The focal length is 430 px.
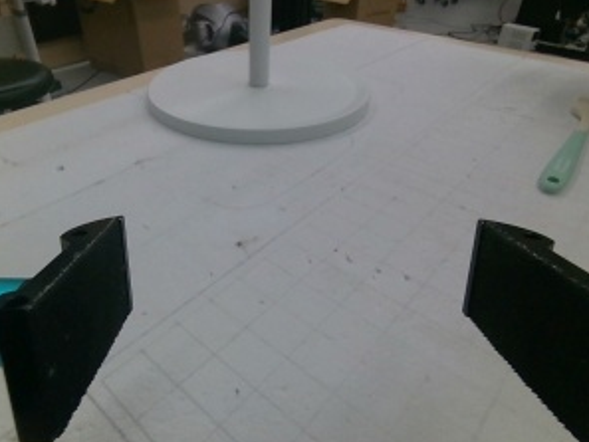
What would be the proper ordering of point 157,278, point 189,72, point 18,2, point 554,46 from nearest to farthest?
point 157,278 → point 189,72 → point 18,2 → point 554,46

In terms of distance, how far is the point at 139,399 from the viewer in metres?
0.162

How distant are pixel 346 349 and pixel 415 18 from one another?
3679mm

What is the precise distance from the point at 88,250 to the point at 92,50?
104.53 inches

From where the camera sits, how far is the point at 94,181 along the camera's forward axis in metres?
0.282

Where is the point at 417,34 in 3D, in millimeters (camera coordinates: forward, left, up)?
(632, -174, 267)

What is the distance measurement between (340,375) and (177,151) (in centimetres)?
21.4

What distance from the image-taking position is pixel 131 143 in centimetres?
32.8

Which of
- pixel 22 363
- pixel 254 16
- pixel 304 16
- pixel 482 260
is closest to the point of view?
pixel 22 363

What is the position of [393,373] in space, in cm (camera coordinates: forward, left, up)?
(18.0, -4.0, -6.3)

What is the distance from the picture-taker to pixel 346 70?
1.500 ft

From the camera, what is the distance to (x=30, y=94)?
97.9 cm

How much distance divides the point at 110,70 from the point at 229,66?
2.178 meters

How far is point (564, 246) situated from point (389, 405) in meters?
0.154

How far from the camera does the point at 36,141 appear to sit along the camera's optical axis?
0.325 meters

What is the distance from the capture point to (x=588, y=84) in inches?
19.08

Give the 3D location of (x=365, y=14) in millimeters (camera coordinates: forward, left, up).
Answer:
(2688, -432, 1270)

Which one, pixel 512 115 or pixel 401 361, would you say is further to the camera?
pixel 512 115

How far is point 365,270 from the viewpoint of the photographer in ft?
0.751

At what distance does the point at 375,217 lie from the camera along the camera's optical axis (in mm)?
268

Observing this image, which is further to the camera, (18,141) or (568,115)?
(568,115)

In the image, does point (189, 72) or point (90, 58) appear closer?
point (189, 72)

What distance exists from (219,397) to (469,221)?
183 millimetres
